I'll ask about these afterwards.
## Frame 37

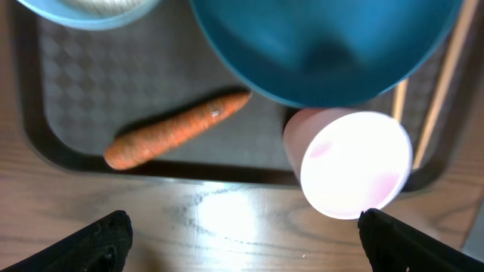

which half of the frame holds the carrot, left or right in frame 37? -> Left
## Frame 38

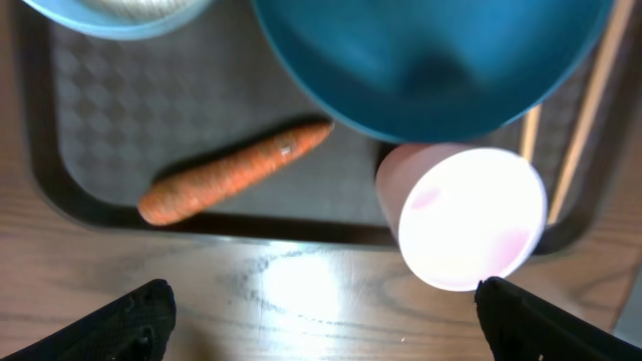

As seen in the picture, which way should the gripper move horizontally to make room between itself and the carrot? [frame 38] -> Right
